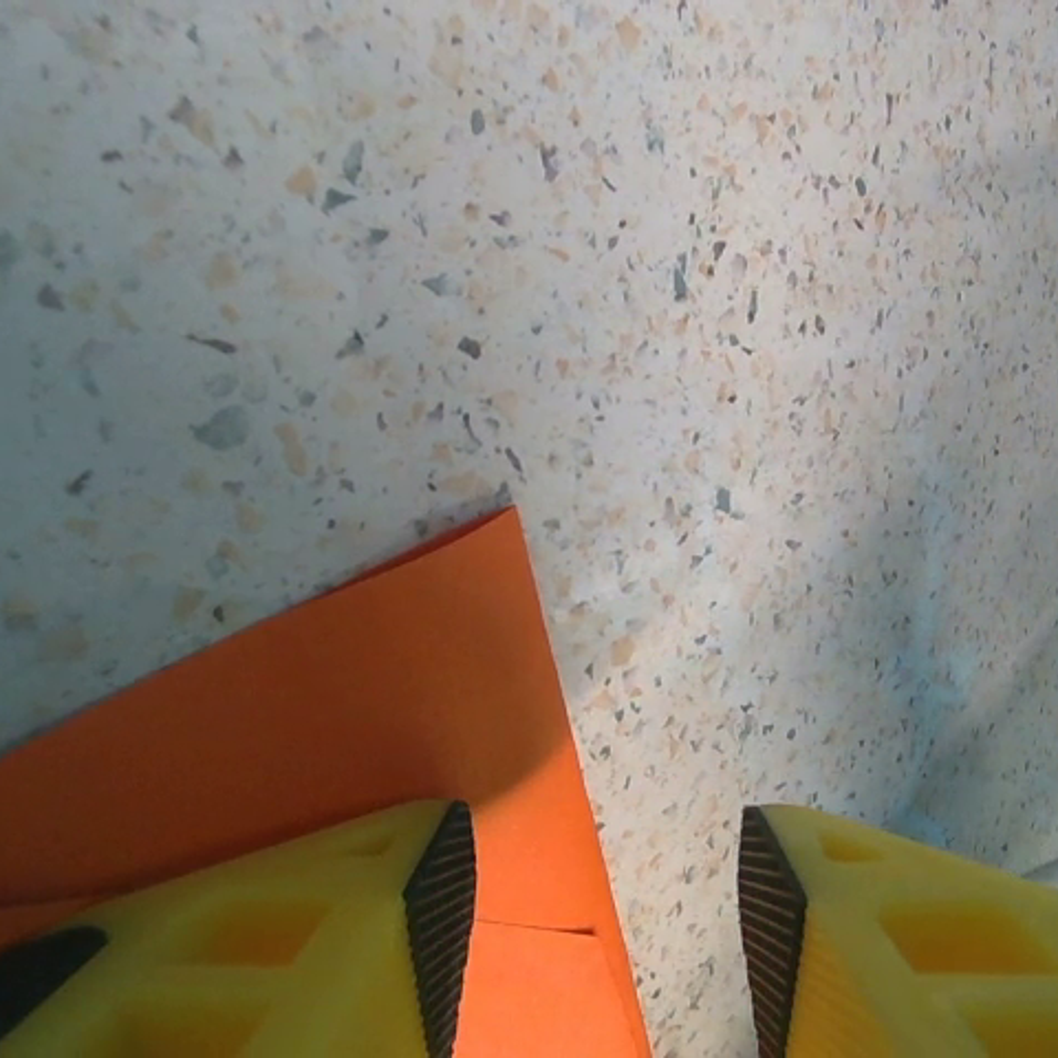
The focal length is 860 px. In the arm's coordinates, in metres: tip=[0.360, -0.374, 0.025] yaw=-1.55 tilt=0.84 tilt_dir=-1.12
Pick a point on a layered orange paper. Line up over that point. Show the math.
Layered orange paper: pixel (400, 688)
Going straight down, the gripper lands at: (520, 799)
Error right in the picture ≈ -0.016 m
Error up in the picture ≈ 0.018 m
Picture right, in the arm's axes = (cos(yaw), sin(yaw)) = (cos(-1.55), sin(-1.55)) = (0.021, -1.000)
Picture up, in the arm's axes = (-sin(yaw), cos(yaw)) = (1.000, 0.021)
Move = error right · picture right + error up · picture up = -0.016 · (0.021, -1.000) + 0.018 · (1.000, 0.021) = (0.018, 0.016) m
New position = tip + move = (0.360, -0.374) + (0.018, 0.016) = (0.378, -0.358) m
Distance to move = √(0.018² + 0.016²) = 0.024 m
Lined up already (within 0.02 m)? 0.024 ≥ 0.02, so no
